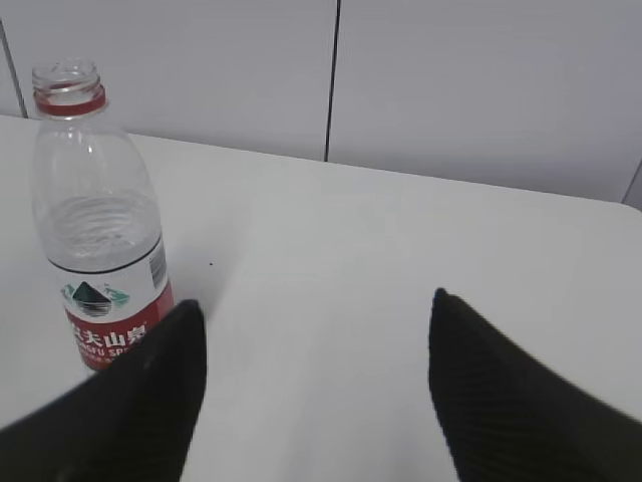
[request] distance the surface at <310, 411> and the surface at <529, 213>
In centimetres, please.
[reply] The direct distance between the surface at <310, 411> and the surface at <529, 213> works out to 34.6 cm.
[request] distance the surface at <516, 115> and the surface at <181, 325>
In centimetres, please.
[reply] The direct distance between the surface at <516, 115> and the surface at <181, 325> works out to 55.3 cm.
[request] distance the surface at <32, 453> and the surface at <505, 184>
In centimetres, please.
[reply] The direct distance between the surface at <32, 453> and the surface at <505, 184> works out to 62.9 cm.
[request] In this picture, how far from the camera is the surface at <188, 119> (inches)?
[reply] The z-distance from the camera to the surface at <188, 119> is 25.0 in.
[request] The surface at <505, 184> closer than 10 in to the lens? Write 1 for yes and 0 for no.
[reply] 0
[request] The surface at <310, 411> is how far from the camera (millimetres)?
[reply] The depth of the surface at <310, 411> is 340 mm.
